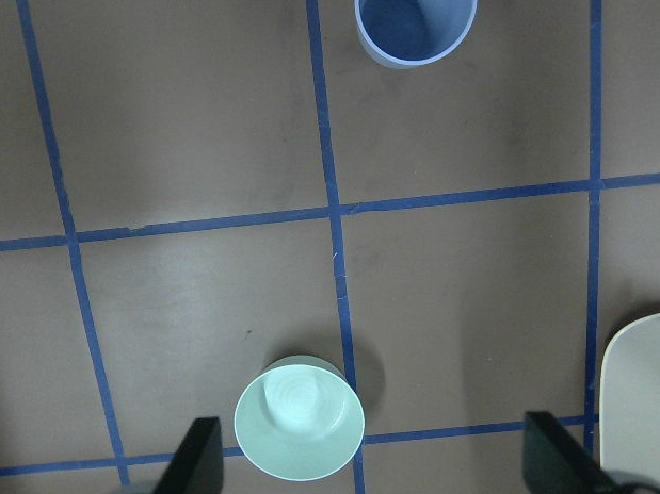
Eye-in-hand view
what depth is point (164, 17) at
About 41.6 cm.
Camera distance of point (639, 316)?
Its depth is about 47.1 cm.
Compute the depth of point (210, 13) in camera coordinates.
It's about 41.5 cm away.
Let me check the distance from point (210, 13) to point (59, 463).
Somewhere around 47.0 cm.
Has point (113, 350) got more than 30 cm of space between it and the camera? True or false?
true
distance from camera to point (59, 463)?
About 51.5 cm.
Tell me the distance from the viewpoint to point (353, 474).
51.4 cm from the camera.
